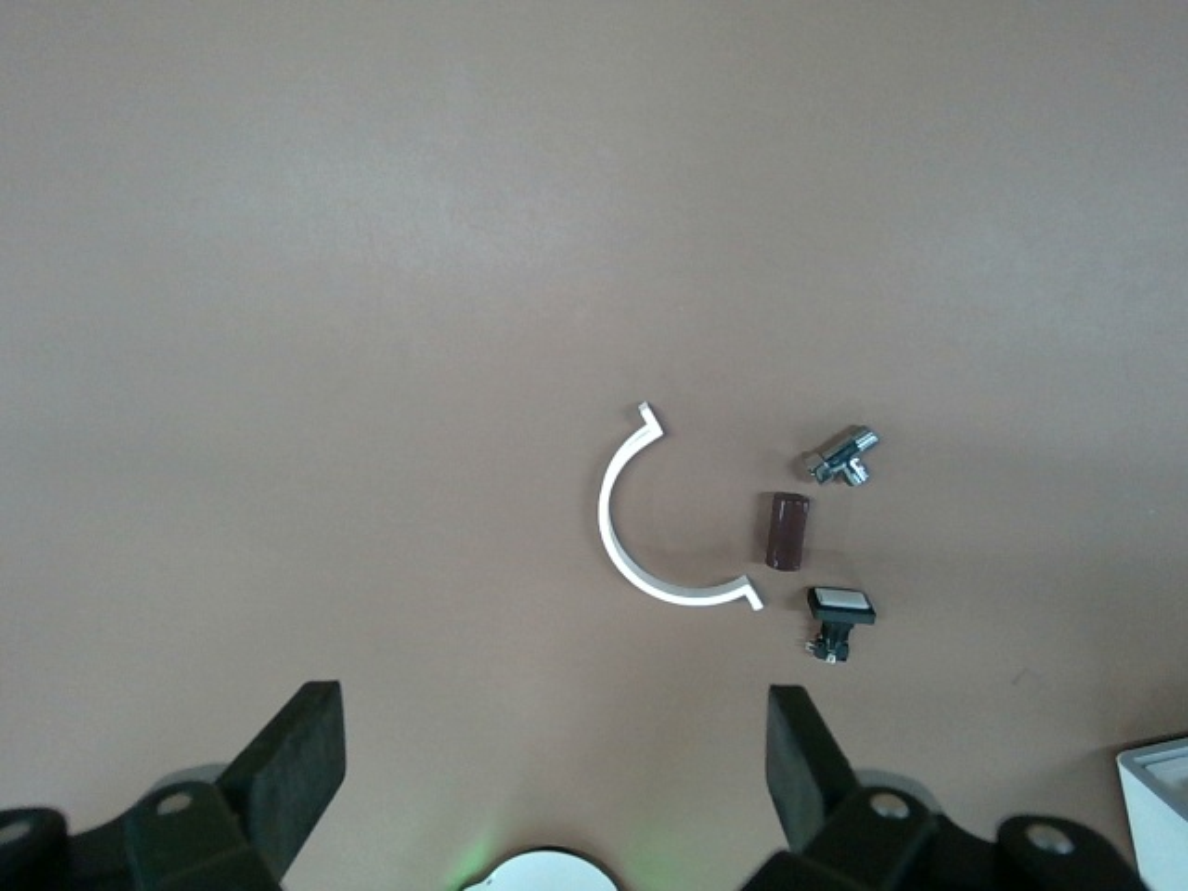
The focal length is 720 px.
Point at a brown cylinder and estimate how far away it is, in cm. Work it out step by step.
Position in the image: (789, 509)
Opposite edges: (782, 571), (791, 495)
Apparent size = √((791 − 782)² + (571 − 495)²) = 77 px
Actual size ≈ 6.4 cm
Distance = focal length × actual size / apparent size = 720 × 6.4 / 77 = 59.8 cm
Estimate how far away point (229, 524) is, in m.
0.646
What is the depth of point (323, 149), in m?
0.575
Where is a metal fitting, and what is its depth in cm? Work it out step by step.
Position in the image: (839, 459)
Opposite edges: (818, 479), (875, 445)
Apparent size = √((875 − 818)² + (479 − 445)²) = 66 px
Actual size ≈ 5.4 cm
Distance = focal length × actual size / apparent size = 720 × 5.4 / 66 = 58.9 cm
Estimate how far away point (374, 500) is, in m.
0.633
